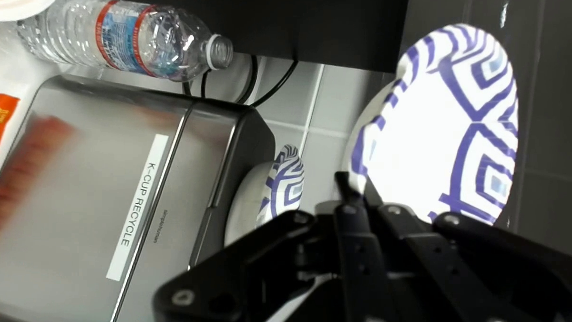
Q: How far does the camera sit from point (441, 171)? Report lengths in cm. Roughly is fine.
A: 20 cm.
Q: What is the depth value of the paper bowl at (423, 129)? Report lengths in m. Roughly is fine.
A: 0.20 m.
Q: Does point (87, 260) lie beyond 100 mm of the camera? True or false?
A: True.
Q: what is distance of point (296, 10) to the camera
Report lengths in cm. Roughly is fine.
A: 36 cm.
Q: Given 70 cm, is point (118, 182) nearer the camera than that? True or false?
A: True.
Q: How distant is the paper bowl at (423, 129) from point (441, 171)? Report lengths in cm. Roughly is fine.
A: 3 cm.
